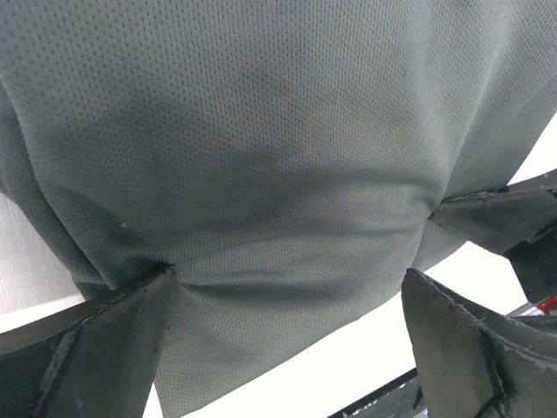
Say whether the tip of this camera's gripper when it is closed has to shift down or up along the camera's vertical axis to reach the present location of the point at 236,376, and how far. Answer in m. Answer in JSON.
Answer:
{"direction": "down", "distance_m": 0.056}

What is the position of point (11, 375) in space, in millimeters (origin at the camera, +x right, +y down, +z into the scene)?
(-46, 29, 68)

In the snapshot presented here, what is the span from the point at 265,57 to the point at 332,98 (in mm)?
29

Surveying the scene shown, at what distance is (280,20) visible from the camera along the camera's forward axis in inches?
3.97

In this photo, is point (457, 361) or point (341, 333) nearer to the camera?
point (457, 361)

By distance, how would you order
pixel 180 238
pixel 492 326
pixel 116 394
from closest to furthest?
pixel 492 326 < pixel 116 394 < pixel 180 238

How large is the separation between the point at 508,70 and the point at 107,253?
17.8cm

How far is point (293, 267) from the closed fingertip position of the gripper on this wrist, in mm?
24

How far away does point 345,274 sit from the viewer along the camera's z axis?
0.630 feet

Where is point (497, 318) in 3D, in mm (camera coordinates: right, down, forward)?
(56, 28, 90)

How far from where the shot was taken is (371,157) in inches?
5.81

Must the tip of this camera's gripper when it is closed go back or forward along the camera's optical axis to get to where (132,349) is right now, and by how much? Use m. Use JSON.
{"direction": "back", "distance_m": 0.035}

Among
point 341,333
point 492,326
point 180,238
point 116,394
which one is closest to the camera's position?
point 492,326

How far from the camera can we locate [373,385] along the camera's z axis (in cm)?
36.0

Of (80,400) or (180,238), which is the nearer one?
(80,400)

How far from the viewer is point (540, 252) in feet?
0.725

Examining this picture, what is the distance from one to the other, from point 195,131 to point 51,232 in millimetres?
51

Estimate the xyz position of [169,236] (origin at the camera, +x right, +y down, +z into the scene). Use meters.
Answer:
(-0.037, 0.009, 0.130)

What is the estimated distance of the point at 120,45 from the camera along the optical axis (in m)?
0.088

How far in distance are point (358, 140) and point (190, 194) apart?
0.211 ft

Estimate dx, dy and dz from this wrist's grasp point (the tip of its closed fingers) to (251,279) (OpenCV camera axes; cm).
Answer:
(-1.5, 0.5, 1.5)

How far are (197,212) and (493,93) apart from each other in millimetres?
143

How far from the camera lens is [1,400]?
0.217 feet

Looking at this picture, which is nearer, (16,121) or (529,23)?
(16,121)

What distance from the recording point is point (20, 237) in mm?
120

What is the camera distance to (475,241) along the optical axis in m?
0.232

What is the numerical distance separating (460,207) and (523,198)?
3.6cm
